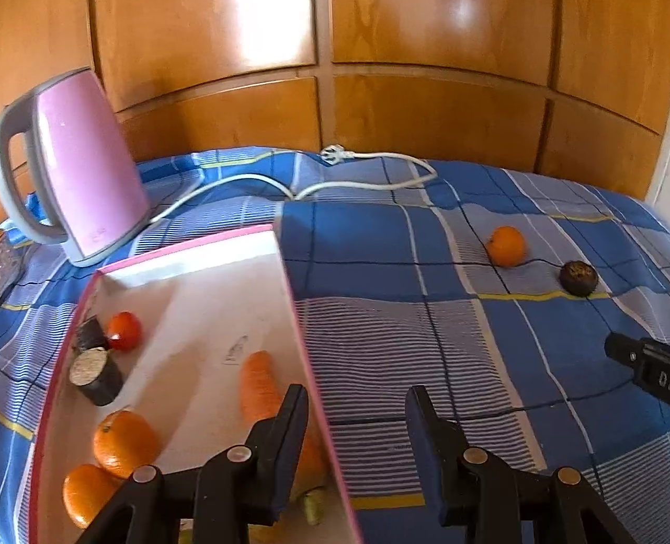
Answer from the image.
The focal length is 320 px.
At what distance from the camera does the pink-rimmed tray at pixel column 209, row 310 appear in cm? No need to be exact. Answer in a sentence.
The pink-rimmed tray at pixel column 209, row 310 is at a depth of 24 centimetres.

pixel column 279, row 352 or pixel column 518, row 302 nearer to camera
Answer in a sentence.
Looking at pixel column 279, row 352 and pixel column 518, row 302, what sits nearer the lens is pixel column 279, row 352.

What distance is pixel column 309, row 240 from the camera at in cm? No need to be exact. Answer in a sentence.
Pixel column 309, row 240 is at a depth of 31 centimetres.

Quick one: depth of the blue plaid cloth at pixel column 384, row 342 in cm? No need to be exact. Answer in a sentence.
The blue plaid cloth at pixel column 384, row 342 has a depth from the camera of 21 centimetres.

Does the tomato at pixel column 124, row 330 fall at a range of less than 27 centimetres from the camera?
Yep.

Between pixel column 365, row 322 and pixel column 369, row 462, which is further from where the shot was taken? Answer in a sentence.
Of the pair pixel column 369, row 462 and pixel column 365, row 322, the one farther out is pixel column 365, row 322.

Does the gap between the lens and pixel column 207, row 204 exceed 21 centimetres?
Yep.

